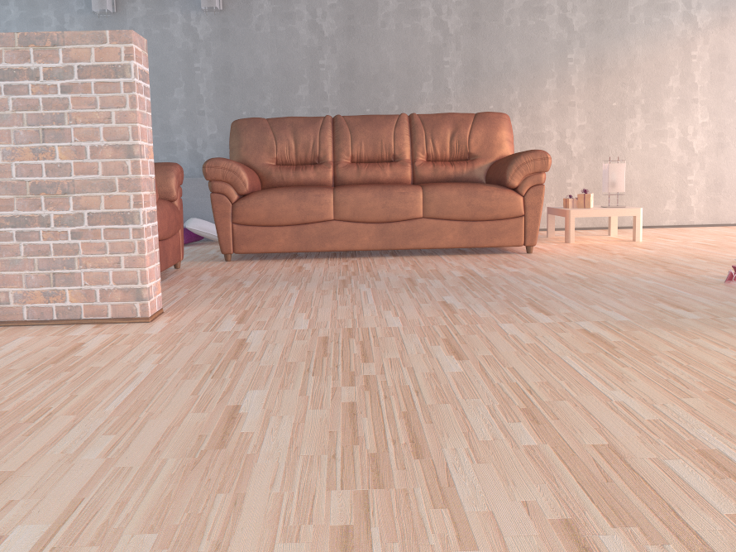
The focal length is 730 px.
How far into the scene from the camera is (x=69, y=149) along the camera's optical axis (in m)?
2.62

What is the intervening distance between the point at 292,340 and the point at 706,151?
5253 millimetres

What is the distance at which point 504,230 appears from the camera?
4.64 meters

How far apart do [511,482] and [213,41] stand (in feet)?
18.3

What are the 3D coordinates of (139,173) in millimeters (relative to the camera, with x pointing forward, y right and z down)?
(2640, -831, -373)

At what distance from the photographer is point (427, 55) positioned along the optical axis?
20.2 feet

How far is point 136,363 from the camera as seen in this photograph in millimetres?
2111

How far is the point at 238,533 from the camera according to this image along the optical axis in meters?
1.10

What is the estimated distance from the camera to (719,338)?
227 centimetres

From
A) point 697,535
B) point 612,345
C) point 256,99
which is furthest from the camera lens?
point 256,99

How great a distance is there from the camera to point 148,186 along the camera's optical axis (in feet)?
8.99

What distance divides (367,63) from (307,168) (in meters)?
1.50

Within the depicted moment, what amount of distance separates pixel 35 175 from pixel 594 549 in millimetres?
2324

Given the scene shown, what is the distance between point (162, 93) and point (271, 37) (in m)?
1.04

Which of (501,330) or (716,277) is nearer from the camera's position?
(501,330)

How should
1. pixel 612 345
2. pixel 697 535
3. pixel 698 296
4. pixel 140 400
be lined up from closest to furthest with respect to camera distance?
1. pixel 697 535
2. pixel 140 400
3. pixel 612 345
4. pixel 698 296

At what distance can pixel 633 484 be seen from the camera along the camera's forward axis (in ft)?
4.08

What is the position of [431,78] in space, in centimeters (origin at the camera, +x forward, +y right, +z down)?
(620, 54, -168)

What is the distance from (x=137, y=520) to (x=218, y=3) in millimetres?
5578

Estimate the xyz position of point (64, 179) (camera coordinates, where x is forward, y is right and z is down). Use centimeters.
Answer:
(263, -110, -35)

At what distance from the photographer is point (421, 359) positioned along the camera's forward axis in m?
2.09

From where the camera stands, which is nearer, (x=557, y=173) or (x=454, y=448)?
(x=454, y=448)

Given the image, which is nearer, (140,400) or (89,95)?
(140,400)
